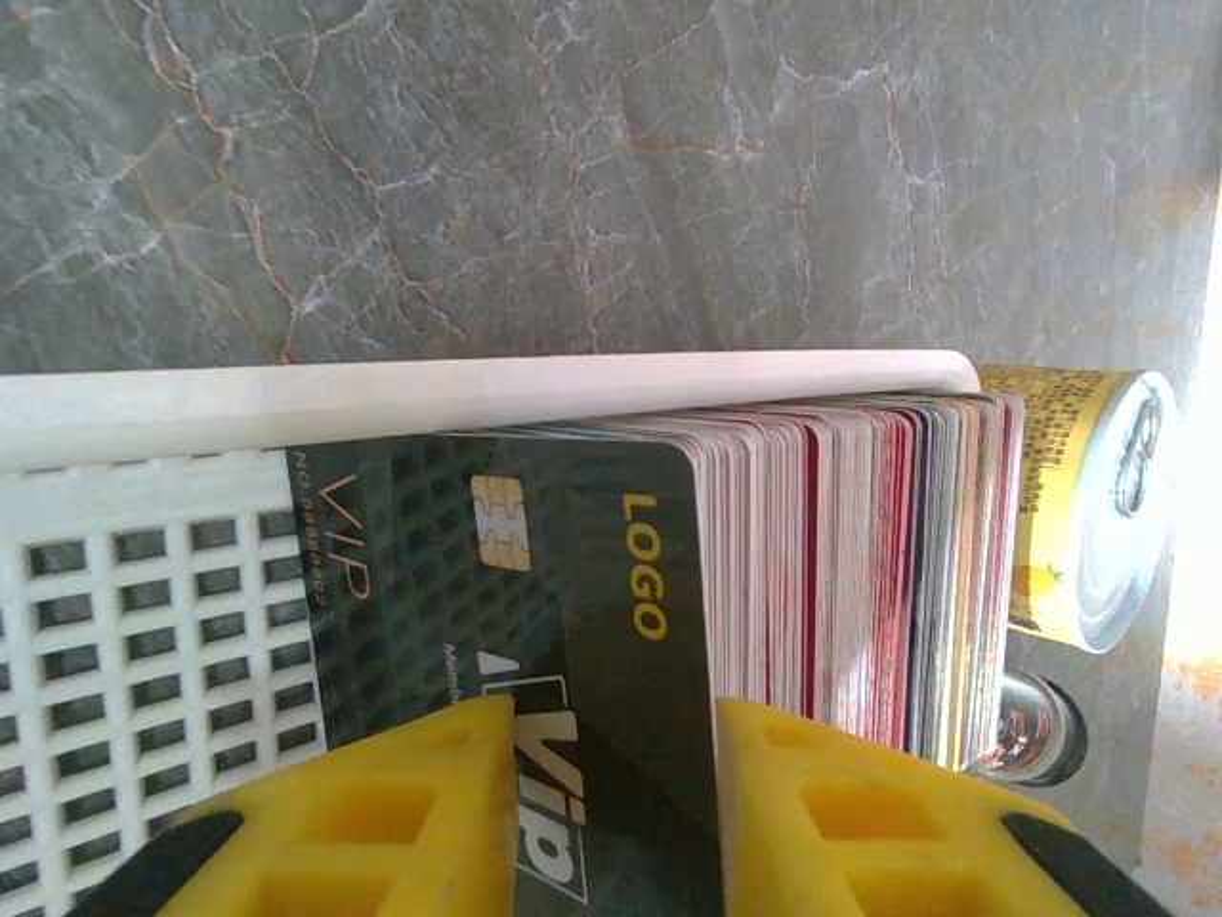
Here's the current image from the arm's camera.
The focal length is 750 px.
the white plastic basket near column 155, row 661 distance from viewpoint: 109 millimetres.
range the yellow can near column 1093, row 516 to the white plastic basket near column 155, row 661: 198 millimetres.
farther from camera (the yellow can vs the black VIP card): The yellow can.
